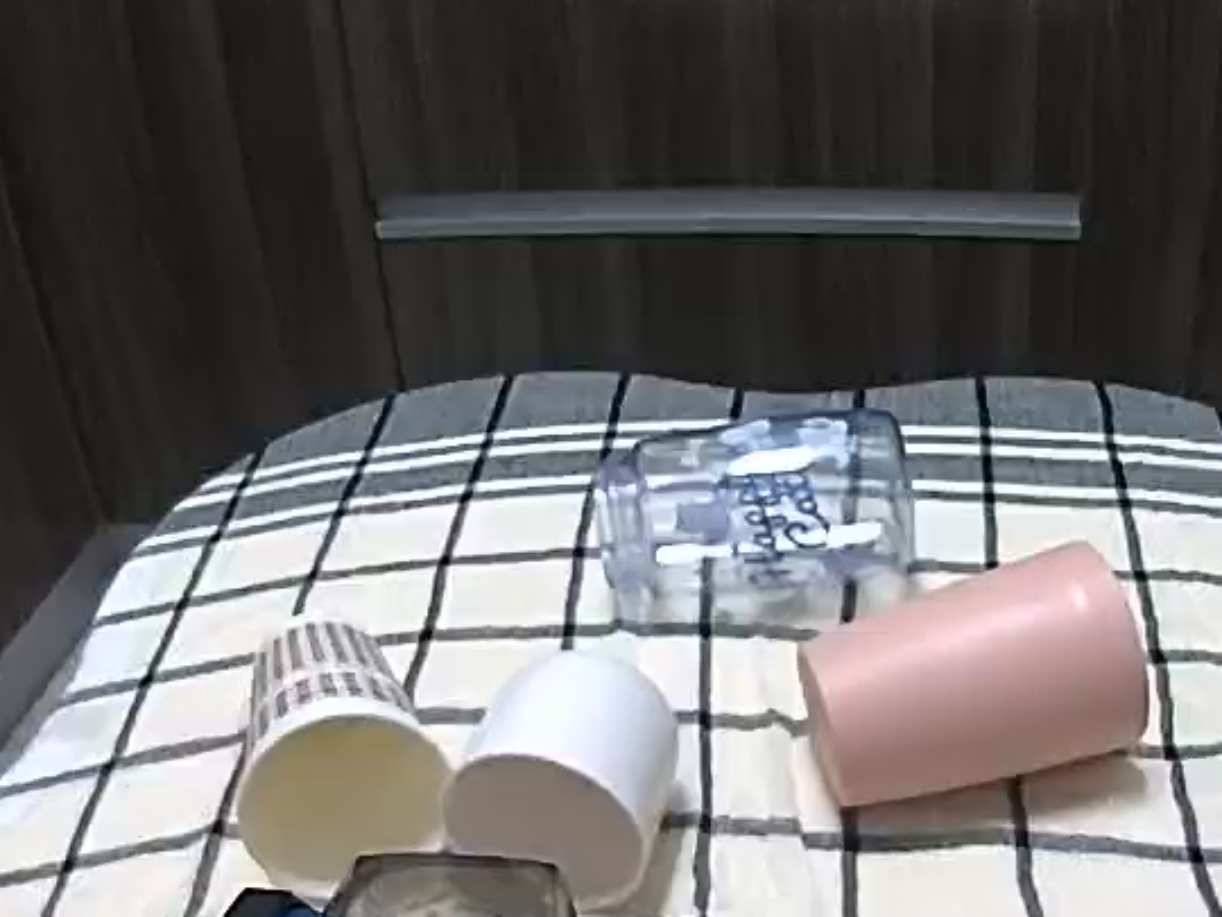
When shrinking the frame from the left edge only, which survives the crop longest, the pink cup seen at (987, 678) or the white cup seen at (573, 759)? the pink cup
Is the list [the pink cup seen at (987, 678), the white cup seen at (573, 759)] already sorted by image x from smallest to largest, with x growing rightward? no
